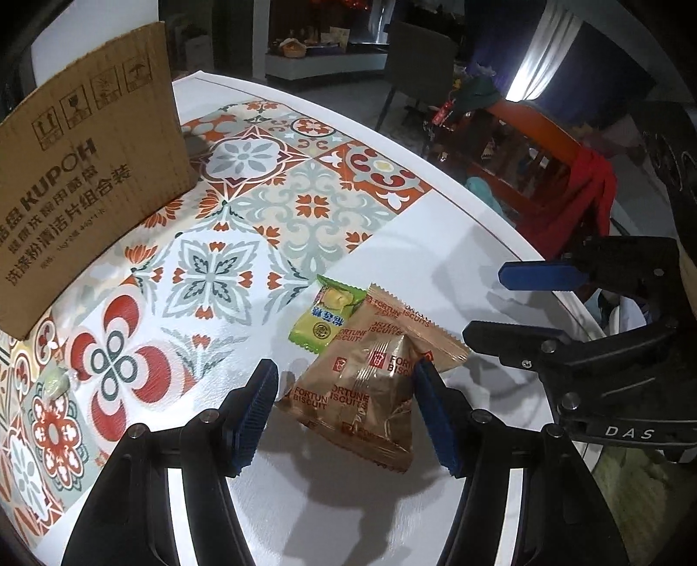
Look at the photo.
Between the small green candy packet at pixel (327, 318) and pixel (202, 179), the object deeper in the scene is pixel (202, 179).
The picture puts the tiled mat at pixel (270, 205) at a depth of 0.190m.
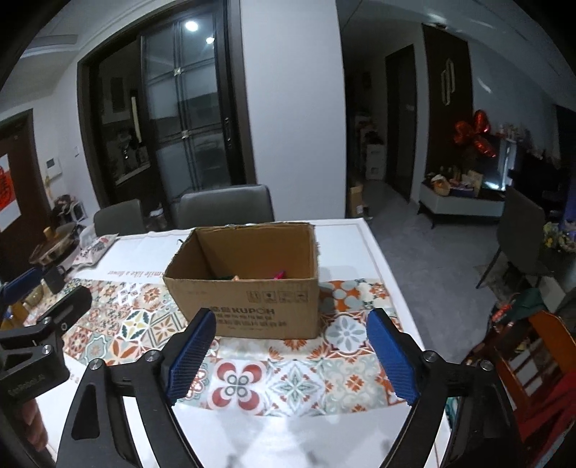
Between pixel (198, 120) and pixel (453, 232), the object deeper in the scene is pixel (453, 232).
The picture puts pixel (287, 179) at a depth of 1.415m.
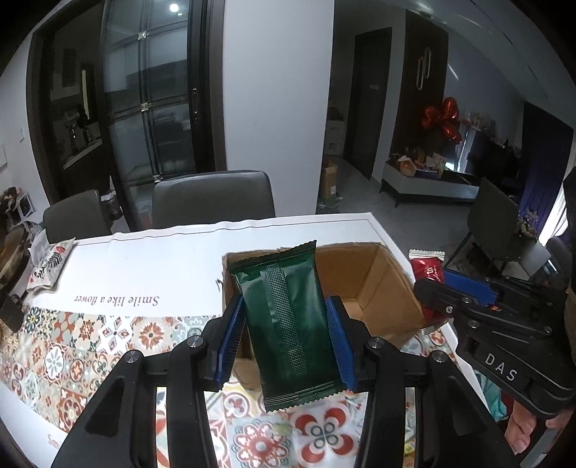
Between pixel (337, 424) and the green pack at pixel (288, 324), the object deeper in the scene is pixel (337, 424).
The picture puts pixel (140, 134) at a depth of 1.051m.
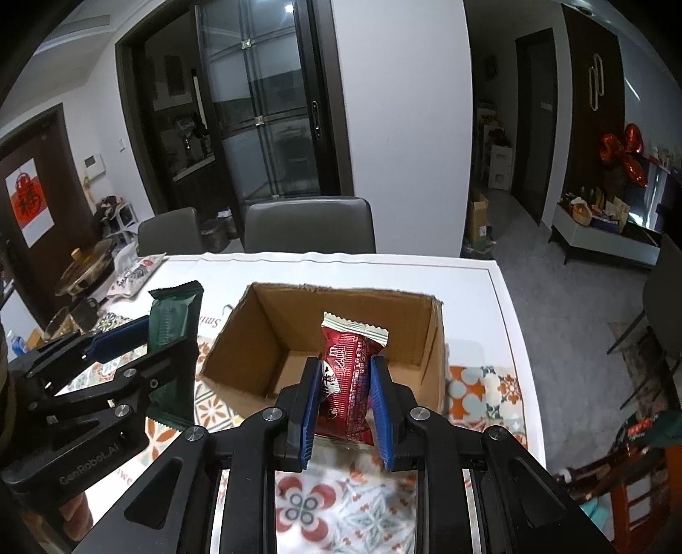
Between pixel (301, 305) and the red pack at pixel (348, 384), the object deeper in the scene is pixel (301, 305).
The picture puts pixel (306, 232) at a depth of 0.672m.
